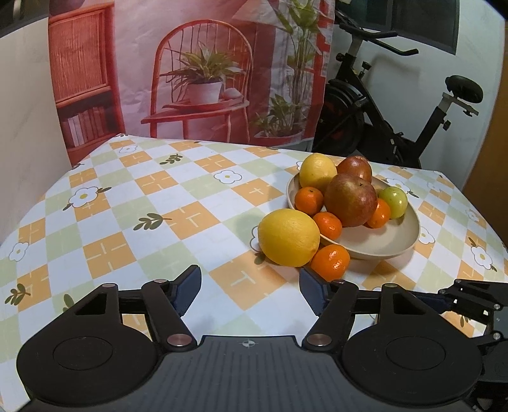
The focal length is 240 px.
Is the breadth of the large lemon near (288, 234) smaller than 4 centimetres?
no
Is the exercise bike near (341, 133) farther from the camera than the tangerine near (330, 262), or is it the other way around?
exercise bike
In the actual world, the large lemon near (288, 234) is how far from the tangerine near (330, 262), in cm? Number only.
4.9
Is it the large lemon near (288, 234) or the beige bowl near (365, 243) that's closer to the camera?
large lemon
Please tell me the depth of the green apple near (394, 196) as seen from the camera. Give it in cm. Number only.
28.9
